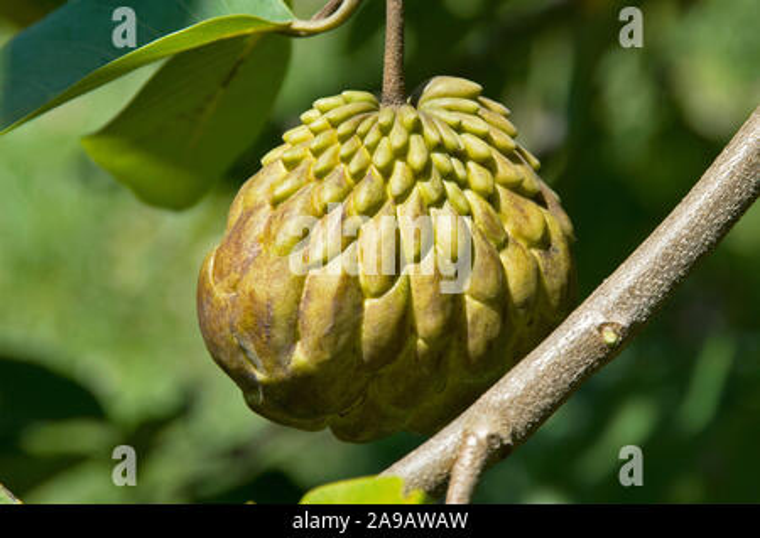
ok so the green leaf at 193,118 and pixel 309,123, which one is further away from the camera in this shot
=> The green leaf at 193,118
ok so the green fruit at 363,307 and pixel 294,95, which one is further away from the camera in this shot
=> Pixel 294,95
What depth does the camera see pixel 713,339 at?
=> About 52.1 centimeters
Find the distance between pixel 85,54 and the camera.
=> About 39.6 centimeters
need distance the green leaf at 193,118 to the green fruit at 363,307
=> About 11.5 centimeters
